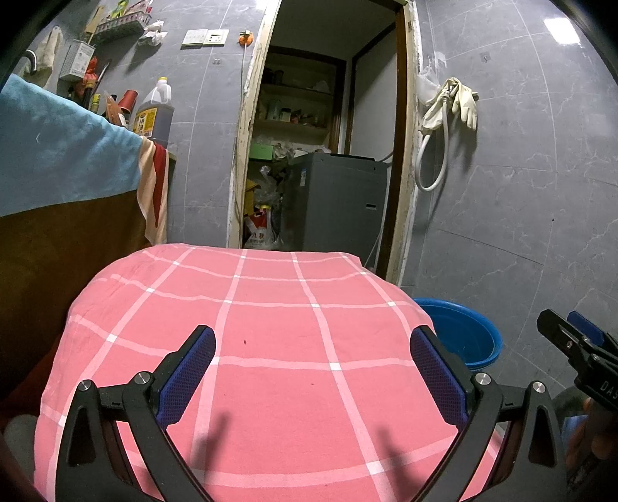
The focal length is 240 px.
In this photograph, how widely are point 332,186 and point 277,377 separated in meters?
1.161

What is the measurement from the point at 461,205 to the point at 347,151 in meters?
1.351

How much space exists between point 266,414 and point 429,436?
122 millimetres

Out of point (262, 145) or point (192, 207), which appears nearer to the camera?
point (192, 207)

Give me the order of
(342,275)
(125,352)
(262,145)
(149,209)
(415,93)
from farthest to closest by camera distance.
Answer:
(262,145) → (415,93) → (149,209) → (342,275) → (125,352)

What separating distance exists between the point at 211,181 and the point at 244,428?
0.764 meters

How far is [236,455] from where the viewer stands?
10.1 centimetres

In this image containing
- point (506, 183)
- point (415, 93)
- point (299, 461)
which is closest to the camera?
point (299, 461)

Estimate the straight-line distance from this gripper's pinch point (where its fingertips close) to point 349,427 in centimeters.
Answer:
8.5

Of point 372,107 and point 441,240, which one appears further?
point 372,107

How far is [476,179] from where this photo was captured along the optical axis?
2.335ft

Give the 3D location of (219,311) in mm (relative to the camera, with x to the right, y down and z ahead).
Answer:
(-99, 55, 240)

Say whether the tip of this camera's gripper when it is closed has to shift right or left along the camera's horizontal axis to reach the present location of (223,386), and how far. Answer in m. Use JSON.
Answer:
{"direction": "left", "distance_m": 0.065}

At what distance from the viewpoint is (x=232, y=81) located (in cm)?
62.5

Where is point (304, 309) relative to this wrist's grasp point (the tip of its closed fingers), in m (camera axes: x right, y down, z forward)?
(-0.007, 0.023, 0.144)

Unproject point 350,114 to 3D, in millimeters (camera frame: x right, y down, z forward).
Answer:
(357, -1296, 1792)

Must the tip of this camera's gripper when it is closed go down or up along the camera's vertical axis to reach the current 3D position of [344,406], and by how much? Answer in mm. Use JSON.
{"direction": "down", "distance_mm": 74}

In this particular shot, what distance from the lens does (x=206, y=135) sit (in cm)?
66.4

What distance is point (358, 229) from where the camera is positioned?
1.345 m

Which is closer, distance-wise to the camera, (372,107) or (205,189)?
(205,189)

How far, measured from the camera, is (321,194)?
1208 mm

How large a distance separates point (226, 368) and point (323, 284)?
0.223 meters

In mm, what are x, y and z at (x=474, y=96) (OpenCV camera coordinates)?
(670, -672, 616)

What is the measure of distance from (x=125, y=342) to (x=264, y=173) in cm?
171.6

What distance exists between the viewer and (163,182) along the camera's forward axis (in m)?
0.542

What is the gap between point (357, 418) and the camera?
14.1cm

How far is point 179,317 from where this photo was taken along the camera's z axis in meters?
0.215
